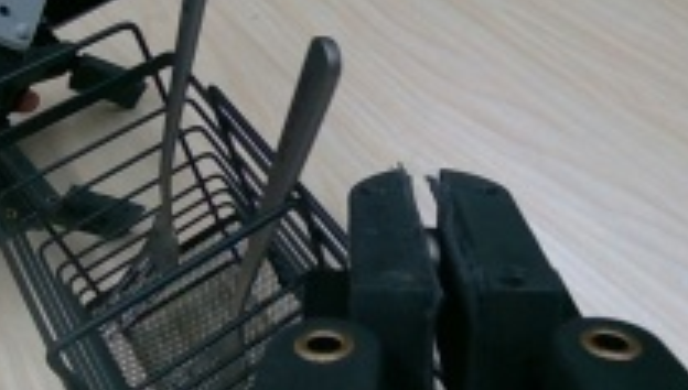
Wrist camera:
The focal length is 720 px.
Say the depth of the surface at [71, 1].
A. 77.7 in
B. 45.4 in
B. 45.4 in
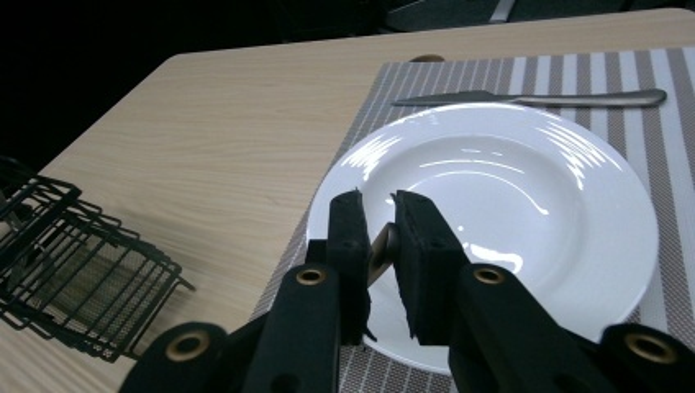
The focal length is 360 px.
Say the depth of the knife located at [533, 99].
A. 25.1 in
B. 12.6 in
B. 12.6 in
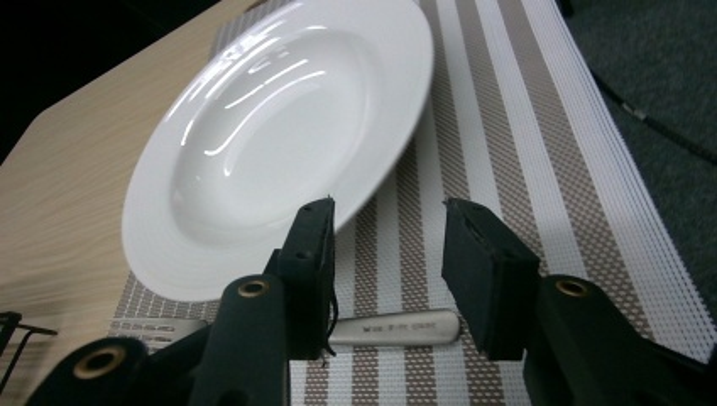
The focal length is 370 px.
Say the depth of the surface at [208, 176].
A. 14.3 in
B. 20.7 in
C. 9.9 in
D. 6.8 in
C. 9.9 in
